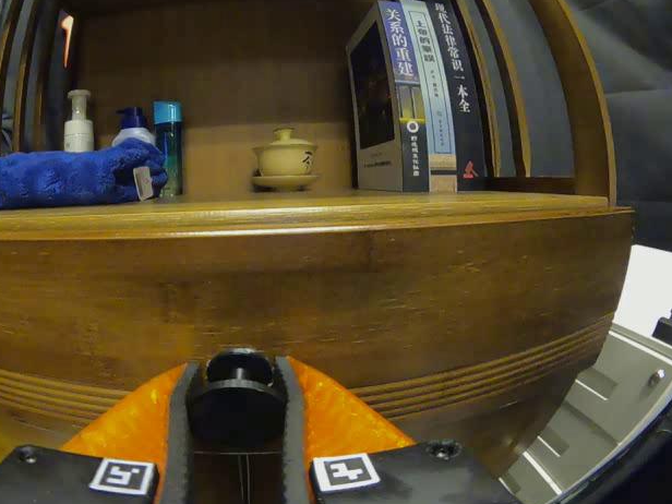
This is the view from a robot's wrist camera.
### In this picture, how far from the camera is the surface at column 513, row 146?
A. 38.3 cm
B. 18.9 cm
A

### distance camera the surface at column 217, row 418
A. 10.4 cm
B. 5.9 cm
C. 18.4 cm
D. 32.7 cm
A

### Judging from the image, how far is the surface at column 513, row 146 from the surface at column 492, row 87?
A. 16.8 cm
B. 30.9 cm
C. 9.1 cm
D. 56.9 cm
C

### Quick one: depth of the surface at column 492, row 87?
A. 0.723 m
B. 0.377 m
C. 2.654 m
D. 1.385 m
B

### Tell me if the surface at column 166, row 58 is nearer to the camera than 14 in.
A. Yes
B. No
B

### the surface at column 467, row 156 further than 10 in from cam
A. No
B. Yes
B

